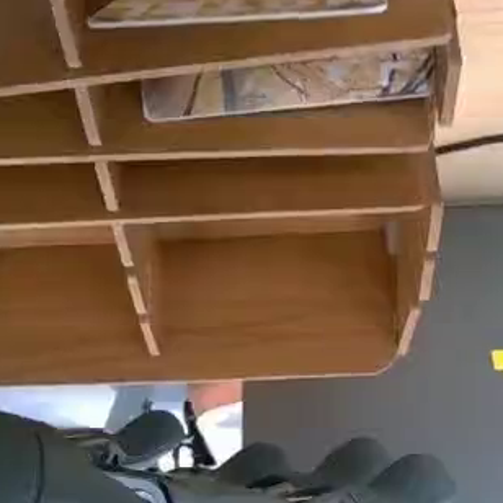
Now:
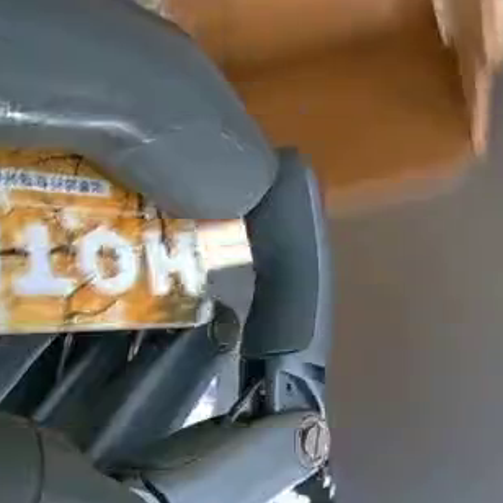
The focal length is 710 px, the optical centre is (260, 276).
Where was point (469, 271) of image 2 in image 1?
[391, 397]
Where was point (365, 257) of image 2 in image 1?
hidden
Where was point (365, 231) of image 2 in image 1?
hidden
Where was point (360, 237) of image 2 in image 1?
hidden
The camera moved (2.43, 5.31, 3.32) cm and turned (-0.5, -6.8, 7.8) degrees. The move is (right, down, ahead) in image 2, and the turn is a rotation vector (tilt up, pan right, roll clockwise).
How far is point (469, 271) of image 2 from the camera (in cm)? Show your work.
In image 1: (391, 397)
Lens distortion: small
With the camera's turn undone = (391, 397) rotated by (0.5, 6.8, -7.8) degrees = (495, 369)
Parallax in y = 369 − 271 = 98 px
Pixels from centre = 369 − 276 = 93 px
Depth = (focal length × move down − pixels from centre × move ahead) ÷ parallax = (710 × 5.31 − 93 × 3.32) ÷ 98 = (3770.1 − 308.76) ÷ 98 = 3461.34 ÷ 98 = 35.3 cm
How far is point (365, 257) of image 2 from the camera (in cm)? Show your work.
In image 1: hidden, so can't triangulate
Depth by eye ≈ 36.8 cm
